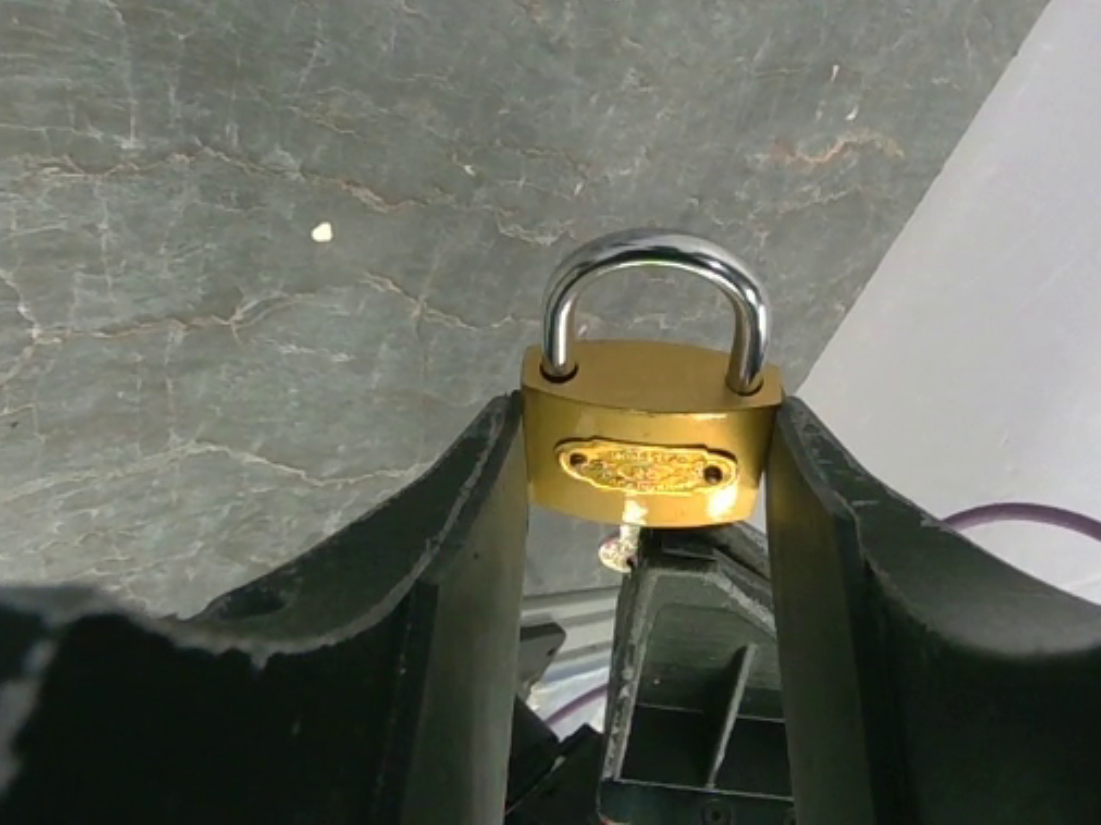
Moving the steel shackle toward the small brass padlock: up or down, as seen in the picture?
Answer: Down
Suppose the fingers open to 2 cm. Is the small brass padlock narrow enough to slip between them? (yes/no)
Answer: No
